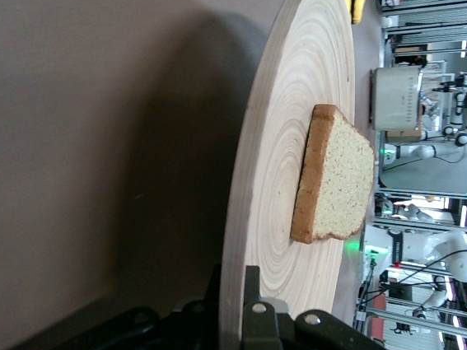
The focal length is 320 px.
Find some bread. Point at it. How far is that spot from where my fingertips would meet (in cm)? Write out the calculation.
Where the fingertips would meet: at (236, 284), depth ≈ 16.4 cm
Bread: at (338, 163), depth ≈ 27.2 cm
Forward = object depth - fingertip depth = 27.2 - 16.4 = 10.8 cm
Right of the fingertips ≈ 8.1 cm
Down from the fingertips ≈ -6.2 cm
Distance = √(forward² + right² + down²) = √(10.8² + 8.1² + (-6.2)²) = 14.9 cm
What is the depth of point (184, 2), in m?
0.164
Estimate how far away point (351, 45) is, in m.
0.285
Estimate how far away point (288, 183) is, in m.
0.228
